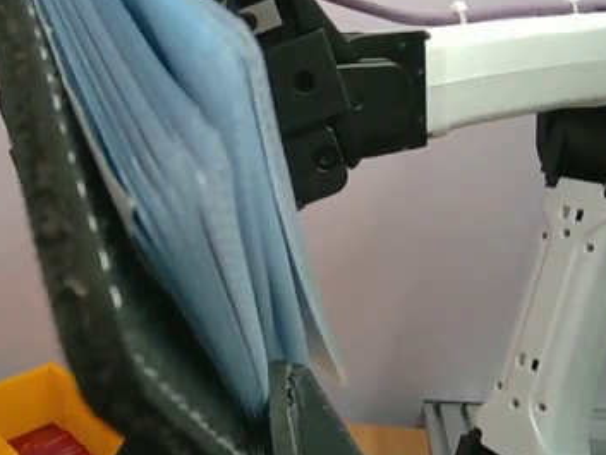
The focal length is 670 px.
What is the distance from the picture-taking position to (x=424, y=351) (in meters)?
0.817

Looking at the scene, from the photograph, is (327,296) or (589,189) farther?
(327,296)

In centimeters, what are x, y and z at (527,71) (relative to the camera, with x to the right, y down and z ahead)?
(11.9, -8.4, 36.3)

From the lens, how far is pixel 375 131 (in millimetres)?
295

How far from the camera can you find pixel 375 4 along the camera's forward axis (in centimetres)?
70.0

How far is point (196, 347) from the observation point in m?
0.076

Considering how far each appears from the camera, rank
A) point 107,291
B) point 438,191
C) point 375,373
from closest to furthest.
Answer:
point 107,291, point 438,191, point 375,373

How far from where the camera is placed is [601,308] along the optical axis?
0.453 metres

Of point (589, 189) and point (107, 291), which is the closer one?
point (107, 291)

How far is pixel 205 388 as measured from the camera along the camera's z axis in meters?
0.074

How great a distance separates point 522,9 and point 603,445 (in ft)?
1.512

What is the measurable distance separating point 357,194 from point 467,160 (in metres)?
0.124

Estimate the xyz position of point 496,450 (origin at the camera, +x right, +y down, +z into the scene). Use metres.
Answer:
(0.129, 0.149, 0.481)

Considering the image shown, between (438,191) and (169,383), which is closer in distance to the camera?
(169,383)

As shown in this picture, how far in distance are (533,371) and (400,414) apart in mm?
398

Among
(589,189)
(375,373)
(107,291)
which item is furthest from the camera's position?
(375,373)

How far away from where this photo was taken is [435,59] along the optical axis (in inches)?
12.69

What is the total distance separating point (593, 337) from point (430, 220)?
325 millimetres

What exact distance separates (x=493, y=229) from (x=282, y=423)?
0.727 m

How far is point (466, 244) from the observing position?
2.549 feet

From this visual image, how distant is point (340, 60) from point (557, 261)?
0.249m

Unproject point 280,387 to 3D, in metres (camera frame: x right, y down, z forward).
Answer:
(-0.003, 0.019, 0.084)

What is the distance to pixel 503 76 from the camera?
35.4cm
